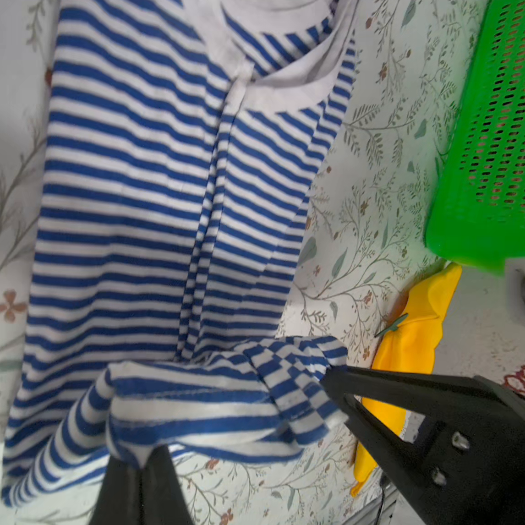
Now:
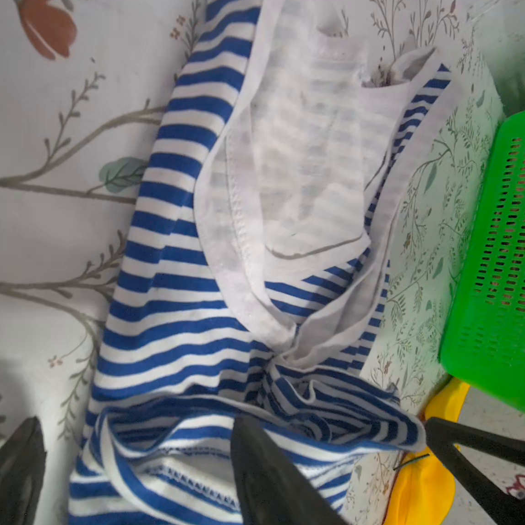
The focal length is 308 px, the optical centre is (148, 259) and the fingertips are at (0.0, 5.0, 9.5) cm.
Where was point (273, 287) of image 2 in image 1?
[233, 26]
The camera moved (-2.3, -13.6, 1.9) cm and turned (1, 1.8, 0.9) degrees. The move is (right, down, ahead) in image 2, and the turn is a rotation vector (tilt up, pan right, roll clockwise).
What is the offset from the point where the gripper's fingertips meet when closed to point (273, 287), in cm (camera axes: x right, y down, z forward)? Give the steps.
Match in image 1: (233, 26)
Lens distortion: small
Without the rotation = (233, 26) rotated by (-1, -1.8, -0.9) degrees = (218, 35)
Parallax in y = 35 − 287 = -252 px
Pixels from centre = 35 − 259 = -224 px
Depth = (focal length × move down − pixels from centre × move ahead) / parallax = (308 × (-13.6) − (-224) × 1.9) / (-252) = (-4188.8 − (-425.6)) / (-252) = -3763.2 / (-252) = 14.9 cm
Right of the camera = (x − centre x) × depth / focal length = (273 − 148) × 14.9 / 308 = 6.0 cm
Down from the camera = (y − centre y) × depth / focal length = (287 − 259) × 14.9 / 308 = 1.4 cm
Offset = (right, down, depth) − fingertips = (6.0, 1.4, 14.9) − (0.0, 5.0, 9.5) = (6.0, -3.6, 5.4) cm
Between the fingers? no
